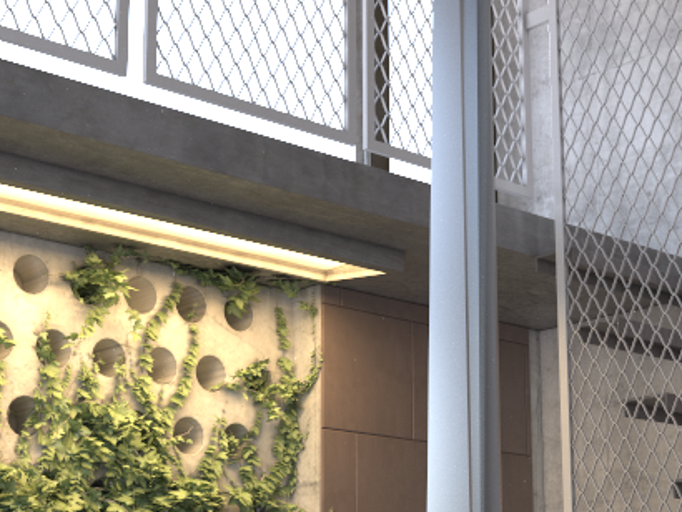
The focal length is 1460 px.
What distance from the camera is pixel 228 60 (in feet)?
19.6

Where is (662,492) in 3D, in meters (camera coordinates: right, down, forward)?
(1.32, 0.98, 5.95)

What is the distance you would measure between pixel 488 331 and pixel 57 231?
3.66m

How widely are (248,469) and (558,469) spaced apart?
1.58 m

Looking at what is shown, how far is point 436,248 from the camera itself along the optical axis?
5.36 ft

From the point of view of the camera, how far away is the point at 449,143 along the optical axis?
1652 millimetres

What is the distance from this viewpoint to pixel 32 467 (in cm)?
495

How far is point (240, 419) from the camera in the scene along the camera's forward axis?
18.4 ft

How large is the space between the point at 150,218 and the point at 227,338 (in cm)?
107

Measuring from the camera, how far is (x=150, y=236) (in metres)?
5.09

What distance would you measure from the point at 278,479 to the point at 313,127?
1.54m

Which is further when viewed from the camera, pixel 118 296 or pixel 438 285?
pixel 118 296

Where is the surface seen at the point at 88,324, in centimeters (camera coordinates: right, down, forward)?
(-89, 25, 512)

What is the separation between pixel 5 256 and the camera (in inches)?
200

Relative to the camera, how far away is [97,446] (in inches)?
200

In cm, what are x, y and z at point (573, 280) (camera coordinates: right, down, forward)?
(87, 9, 552)

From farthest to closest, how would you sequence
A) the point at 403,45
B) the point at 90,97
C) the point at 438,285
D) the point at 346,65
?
1. the point at 403,45
2. the point at 346,65
3. the point at 90,97
4. the point at 438,285

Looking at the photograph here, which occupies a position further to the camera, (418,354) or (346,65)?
(418,354)

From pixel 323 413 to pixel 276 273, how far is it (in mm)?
572

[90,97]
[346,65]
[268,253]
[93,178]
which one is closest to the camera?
[90,97]

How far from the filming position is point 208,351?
5570mm

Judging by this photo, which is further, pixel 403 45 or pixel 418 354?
pixel 403 45

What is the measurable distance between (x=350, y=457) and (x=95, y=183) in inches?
68.8
